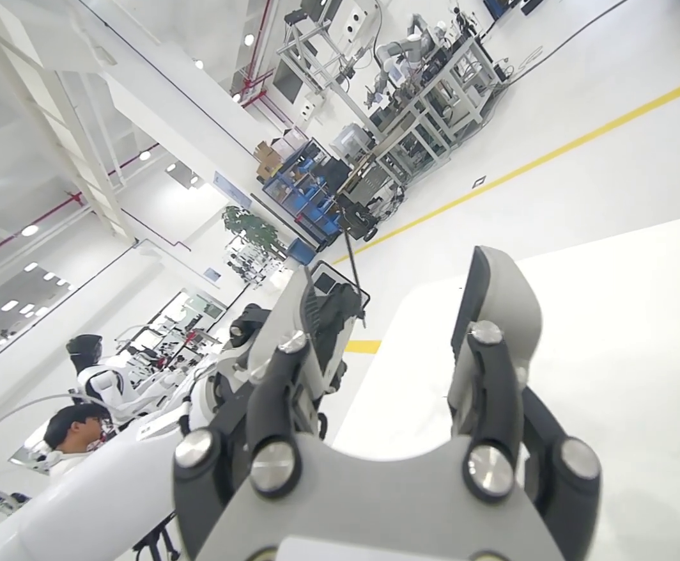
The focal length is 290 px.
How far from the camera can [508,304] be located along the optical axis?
85mm

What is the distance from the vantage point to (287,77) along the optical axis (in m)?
6.004

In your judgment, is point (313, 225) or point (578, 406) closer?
point (578, 406)

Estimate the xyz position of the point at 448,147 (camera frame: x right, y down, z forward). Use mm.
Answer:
(1454, -1763, 3473)

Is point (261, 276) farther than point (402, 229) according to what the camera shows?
Yes

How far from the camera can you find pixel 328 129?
531.0cm

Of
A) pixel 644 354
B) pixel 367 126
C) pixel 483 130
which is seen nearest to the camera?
pixel 644 354

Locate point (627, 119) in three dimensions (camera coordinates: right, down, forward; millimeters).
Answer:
(1658, -928, 1349)

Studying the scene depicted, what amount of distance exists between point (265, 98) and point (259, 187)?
8.235 feet

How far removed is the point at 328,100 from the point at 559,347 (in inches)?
224.76

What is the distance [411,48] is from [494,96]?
4.302ft

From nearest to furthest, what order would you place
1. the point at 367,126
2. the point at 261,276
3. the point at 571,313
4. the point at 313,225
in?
the point at 571,313, the point at 367,126, the point at 313,225, the point at 261,276

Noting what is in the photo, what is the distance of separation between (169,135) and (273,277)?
9.636ft

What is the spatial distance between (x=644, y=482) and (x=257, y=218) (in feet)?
19.815

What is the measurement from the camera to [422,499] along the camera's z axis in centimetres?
5.3

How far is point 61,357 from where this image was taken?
607.0 cm

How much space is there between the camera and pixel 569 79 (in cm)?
216.7

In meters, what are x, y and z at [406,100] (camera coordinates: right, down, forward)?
(0.861, -2.300, 3.408)

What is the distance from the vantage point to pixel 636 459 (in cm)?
19.3

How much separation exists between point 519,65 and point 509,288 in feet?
16.158

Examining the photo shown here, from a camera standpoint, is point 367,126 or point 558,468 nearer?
point 558,468

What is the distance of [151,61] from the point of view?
464.2 cm

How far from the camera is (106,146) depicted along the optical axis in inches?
229.03
